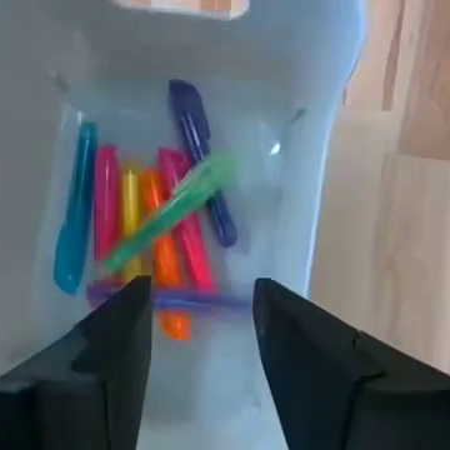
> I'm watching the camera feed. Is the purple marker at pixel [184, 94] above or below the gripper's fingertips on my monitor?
above
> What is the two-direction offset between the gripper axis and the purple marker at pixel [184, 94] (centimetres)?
left by 1 centimetre and up by 5 centimetres
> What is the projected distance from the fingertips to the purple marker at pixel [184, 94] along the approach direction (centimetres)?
12 centimetres
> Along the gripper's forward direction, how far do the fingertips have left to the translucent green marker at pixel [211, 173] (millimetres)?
92 millimetres
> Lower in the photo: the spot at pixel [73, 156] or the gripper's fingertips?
the gripper's fingertips
